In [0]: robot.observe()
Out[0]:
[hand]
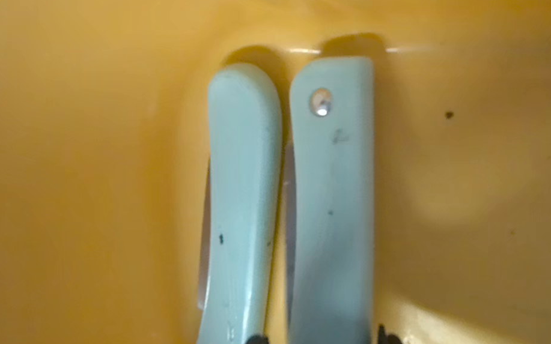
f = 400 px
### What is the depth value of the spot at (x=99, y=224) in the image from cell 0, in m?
0.108

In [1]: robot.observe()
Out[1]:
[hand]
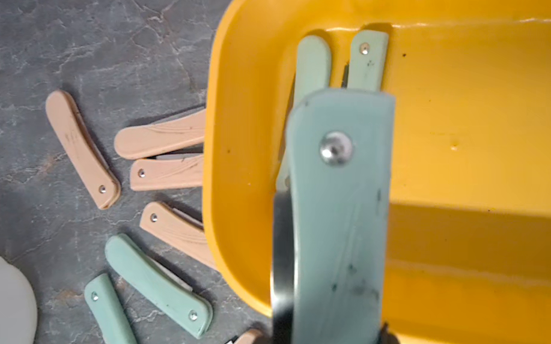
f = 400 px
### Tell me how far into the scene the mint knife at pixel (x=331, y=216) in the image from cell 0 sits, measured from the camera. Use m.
0.095

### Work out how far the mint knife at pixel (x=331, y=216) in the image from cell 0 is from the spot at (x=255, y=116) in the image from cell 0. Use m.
0.032

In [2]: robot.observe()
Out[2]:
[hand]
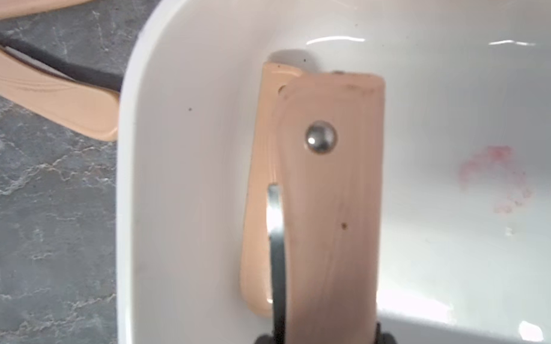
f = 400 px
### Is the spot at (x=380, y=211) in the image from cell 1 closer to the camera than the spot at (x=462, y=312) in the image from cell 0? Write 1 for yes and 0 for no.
1

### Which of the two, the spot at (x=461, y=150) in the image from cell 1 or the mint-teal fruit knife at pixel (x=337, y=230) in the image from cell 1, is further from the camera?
spot at (x=461, y=150) in the image from cell 1

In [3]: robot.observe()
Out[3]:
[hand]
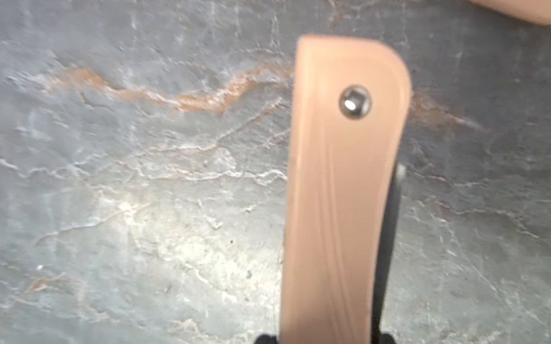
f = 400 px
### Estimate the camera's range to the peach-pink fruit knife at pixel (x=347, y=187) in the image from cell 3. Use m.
0.078

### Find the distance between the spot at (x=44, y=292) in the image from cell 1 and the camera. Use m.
0.357

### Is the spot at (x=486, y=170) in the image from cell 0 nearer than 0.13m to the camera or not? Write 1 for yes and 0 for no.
1

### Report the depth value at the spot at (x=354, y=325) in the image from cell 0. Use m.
0.094

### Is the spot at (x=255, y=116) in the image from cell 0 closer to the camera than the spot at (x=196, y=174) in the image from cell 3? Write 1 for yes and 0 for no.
1

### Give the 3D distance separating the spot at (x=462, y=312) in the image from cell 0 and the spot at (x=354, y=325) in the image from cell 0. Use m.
0.030

